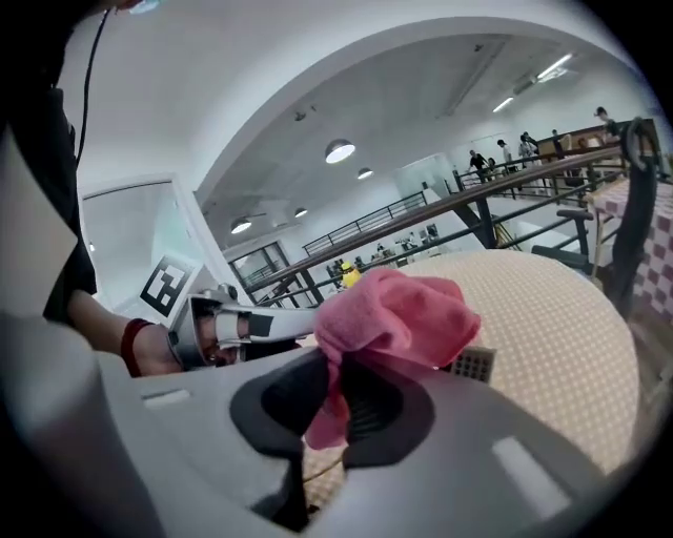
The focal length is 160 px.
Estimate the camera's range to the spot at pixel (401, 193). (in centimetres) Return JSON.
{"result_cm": 634.7}
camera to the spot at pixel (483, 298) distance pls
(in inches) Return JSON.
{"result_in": 14.1}
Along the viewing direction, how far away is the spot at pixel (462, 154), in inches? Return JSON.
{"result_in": 191.8}
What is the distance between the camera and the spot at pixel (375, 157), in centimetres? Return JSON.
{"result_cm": 527.5}
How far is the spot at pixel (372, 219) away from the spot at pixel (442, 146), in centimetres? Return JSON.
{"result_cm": 439.4}
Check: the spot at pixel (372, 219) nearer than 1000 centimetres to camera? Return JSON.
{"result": true}
